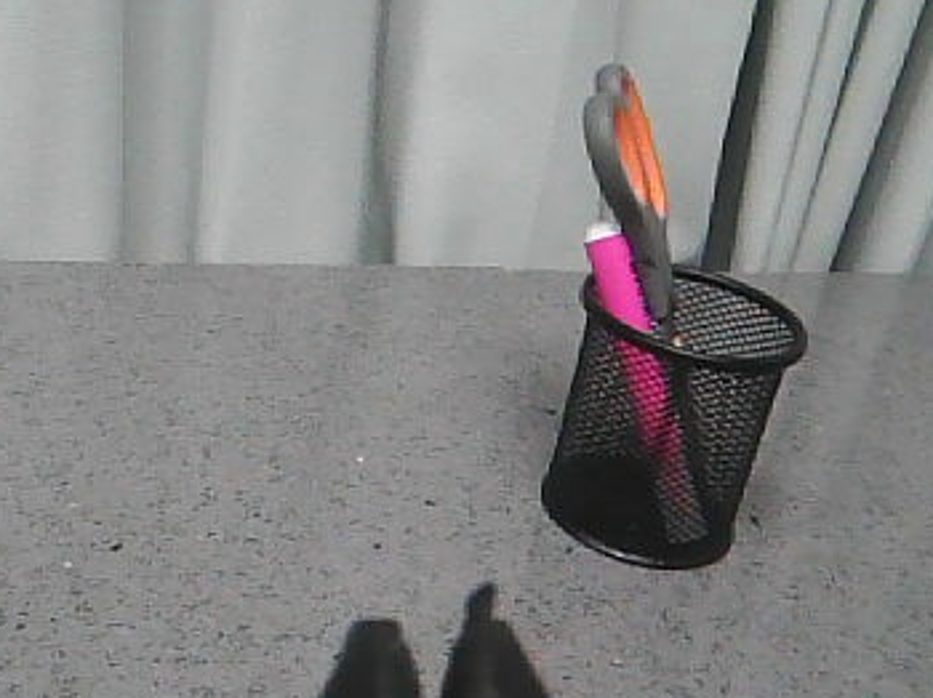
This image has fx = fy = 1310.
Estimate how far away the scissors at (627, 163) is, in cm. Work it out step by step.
Actual size ≈ 9.2 cm
Opposite edges: (597, 72), (671, 294)
Size in pixels = √((671 − 597)² + (294 − 72)²) = 234 px
Distance from the camera = focal length × actual size / size in pixels = 1310 × 9.2 / 234 = 51.5 cm
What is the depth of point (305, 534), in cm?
49.8
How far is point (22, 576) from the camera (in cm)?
44.9
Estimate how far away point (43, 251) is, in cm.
66.6
